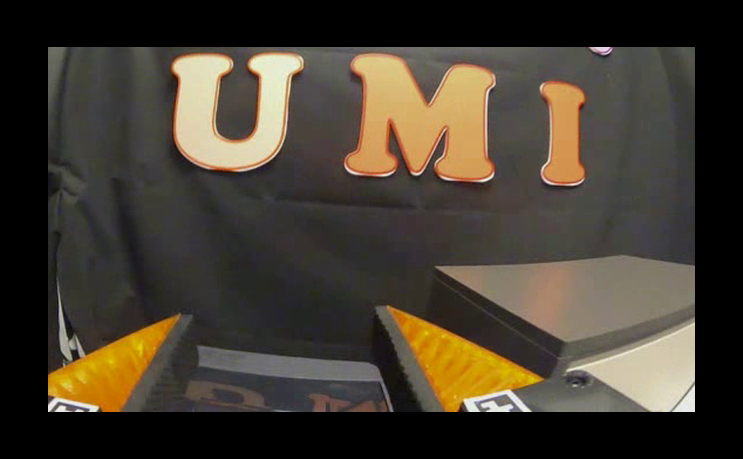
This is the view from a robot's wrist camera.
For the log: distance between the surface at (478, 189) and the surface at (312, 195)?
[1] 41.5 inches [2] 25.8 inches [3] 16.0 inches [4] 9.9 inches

[3]

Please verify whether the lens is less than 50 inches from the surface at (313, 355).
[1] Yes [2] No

[1]

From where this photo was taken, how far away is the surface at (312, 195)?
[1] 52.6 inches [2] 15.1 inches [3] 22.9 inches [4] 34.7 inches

[4]

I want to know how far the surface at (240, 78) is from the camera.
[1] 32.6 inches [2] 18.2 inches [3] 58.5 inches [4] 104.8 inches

[1]

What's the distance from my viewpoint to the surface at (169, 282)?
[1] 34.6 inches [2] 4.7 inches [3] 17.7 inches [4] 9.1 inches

[1]

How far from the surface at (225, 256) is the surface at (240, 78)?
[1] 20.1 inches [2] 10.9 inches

[1]

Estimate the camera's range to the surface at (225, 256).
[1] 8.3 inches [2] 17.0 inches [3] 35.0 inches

[3]

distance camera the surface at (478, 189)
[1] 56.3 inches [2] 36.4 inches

[2]

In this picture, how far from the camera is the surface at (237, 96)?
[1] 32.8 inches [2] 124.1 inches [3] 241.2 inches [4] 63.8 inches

[1]

